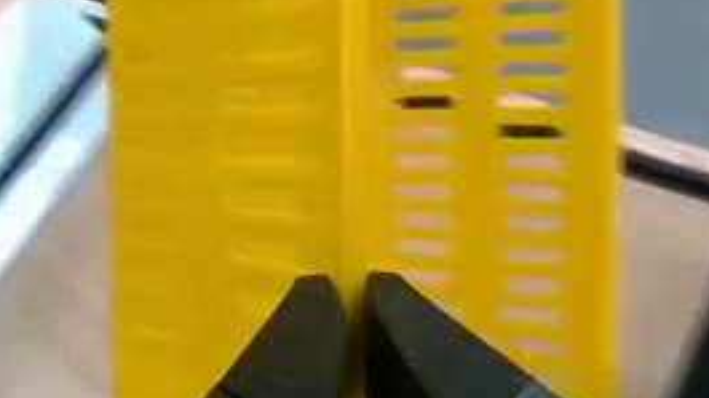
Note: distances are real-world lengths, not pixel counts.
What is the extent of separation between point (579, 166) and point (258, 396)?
5.89 inches

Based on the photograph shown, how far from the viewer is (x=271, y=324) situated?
8.8cm

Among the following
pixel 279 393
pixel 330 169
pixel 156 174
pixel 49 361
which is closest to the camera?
pixel 279 393

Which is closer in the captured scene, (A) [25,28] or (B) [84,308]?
(B) [84,308]

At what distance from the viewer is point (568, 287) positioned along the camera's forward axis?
0.687 ft

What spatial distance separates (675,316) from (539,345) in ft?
0.707

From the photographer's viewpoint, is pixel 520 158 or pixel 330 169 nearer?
pixel 330 169

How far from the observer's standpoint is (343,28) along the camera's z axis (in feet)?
0.375

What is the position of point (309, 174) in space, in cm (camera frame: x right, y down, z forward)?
(-0.7, -0.3, 12.1)

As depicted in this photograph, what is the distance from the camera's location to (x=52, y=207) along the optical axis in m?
0.346

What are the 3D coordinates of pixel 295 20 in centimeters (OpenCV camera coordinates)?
(-0.9, -2.6, 12.3)

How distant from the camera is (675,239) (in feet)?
1.392

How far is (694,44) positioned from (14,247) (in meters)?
1.410

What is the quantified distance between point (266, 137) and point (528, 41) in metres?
0.104

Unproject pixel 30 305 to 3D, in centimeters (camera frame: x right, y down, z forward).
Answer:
(-12.4, 4.1, 32.4)

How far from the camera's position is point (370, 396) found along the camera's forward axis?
3.64 inches

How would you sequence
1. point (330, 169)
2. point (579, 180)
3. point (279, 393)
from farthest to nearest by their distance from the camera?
point (579, 180) > point (330, 169) > point (279, 393)

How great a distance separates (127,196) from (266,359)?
0.093 metres

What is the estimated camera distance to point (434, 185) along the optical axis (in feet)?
0.732

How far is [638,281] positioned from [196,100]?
318mm

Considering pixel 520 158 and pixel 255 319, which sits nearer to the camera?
pixel 255 319

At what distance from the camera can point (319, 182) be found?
0.118 m

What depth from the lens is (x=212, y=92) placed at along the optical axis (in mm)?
141
